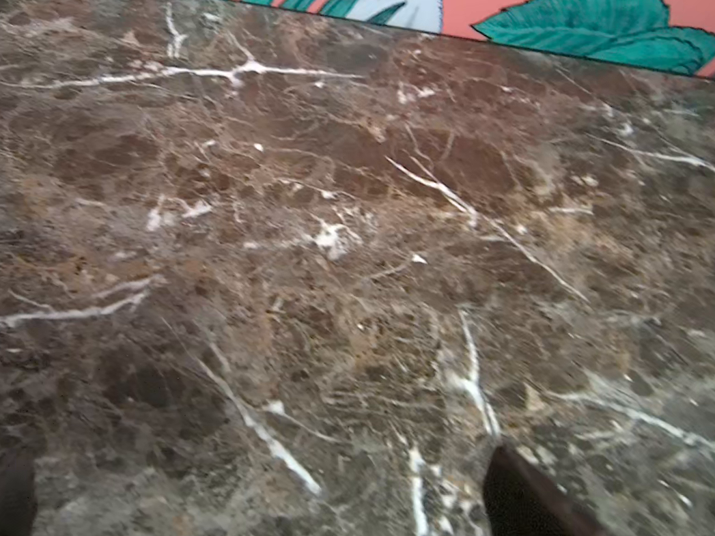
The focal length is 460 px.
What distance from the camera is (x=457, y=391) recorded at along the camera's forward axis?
0.30 meters

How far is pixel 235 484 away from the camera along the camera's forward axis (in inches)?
9.00

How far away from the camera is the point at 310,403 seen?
0.860 ft

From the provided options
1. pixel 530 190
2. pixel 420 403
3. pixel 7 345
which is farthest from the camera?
pixel 530 190

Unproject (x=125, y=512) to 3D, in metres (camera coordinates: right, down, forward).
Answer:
(-0.106, 0.104, 0.204)

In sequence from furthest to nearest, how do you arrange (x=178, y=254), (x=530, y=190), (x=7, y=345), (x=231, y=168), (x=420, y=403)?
(x=530, y=190) > (x=231, y=168) > (x=420, y=403) > (x=178, y=254) > (x=7, y=345)

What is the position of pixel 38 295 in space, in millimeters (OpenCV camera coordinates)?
(-173, 15, 223)

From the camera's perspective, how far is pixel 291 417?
10.00 inches

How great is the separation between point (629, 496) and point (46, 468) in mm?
314

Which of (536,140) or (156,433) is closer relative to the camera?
(156,433)

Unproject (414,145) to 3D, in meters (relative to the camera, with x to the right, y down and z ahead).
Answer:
(0.044, -0.097, 0.395)

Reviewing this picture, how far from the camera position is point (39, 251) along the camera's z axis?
23.2cm

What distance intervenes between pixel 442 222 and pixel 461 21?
288 millimetres

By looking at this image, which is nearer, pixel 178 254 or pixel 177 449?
pixel 177 449

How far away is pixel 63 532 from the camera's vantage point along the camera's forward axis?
0.19m

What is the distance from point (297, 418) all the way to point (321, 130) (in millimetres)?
207

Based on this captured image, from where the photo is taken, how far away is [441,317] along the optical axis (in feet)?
1.06

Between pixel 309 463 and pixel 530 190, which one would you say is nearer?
pixel 309 463

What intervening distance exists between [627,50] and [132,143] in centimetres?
61.4

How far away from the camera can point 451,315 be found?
12.90 inches

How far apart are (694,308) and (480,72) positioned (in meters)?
0.25

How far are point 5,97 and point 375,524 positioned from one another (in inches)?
13.15

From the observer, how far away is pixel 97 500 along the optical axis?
0.20 meters
